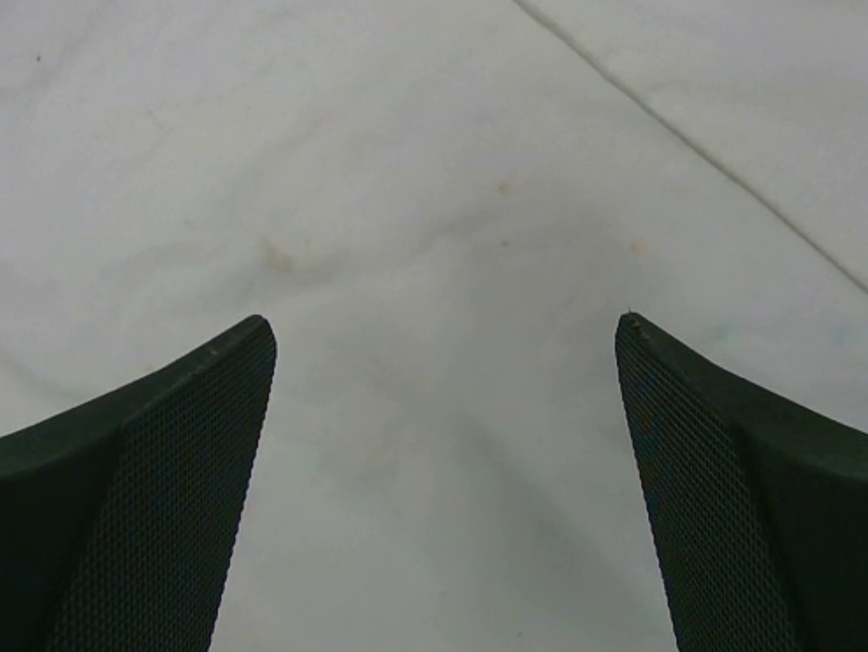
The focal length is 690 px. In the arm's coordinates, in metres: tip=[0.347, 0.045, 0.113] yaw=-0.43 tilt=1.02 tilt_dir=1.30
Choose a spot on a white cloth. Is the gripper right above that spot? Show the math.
White cloth: at (211, 92)
Where the gripper would land: (520, 331)
Error right in the picture ≈ -0.126 m
Error up in the picture ≈ 0.098 m
Picture right, in the arm's axes = (cos(yaw), sin(yaw)) = (cos(-0.43), sin(-0.43)) = (0.909, -0.417)
Picture up, in the arm's axes = (-sin(yaw), cos(yaw)) = (0.417, 0.909)
Move = error right × picture right + error up × picture up = -0.126 × (0.909, -0.417) + 0.098 × (0.417, 0.909) = (-0.074, 0.142) m
New position = tip + move = (0.347, 0.045) + (-0.074, 0.142) = (0.273, 0.187) m
Distance to move = √((-0.074)² + 0.142²) = 0.160 m
Lined up (within 0.02 m)? 0.160 ≥ 0.02, so no
